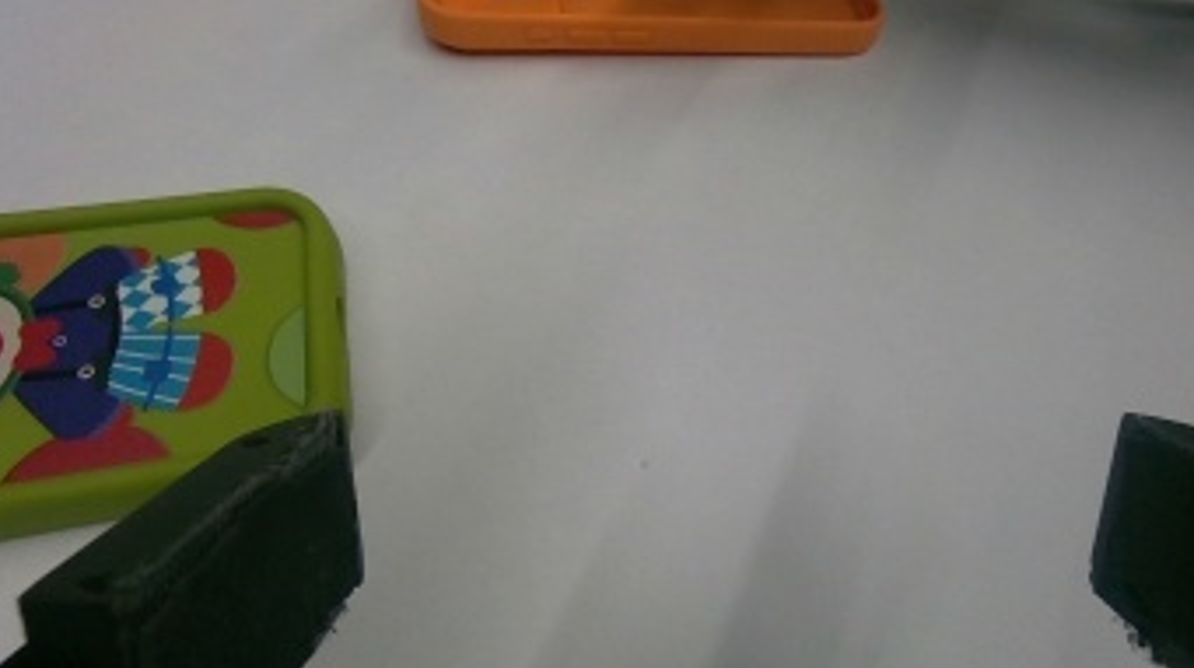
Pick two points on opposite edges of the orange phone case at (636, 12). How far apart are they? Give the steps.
Real span ≈ 15.1 cm
Edge pixels: (421, 12), (880, 12)
Span in the image = 880 - 421 = 459 px
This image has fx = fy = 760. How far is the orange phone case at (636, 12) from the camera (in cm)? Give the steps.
Depth = focal length * real span / span in the image = 760 * 15.1 / 459 = 25.0 cm
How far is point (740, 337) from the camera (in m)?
0.18
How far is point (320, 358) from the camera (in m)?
0.15
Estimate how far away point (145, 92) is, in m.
0.21
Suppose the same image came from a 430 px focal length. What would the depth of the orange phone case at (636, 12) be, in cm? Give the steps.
Depth = focal length * real span / span in the image = 430 * 15.1 / 459 = 14.1 cm
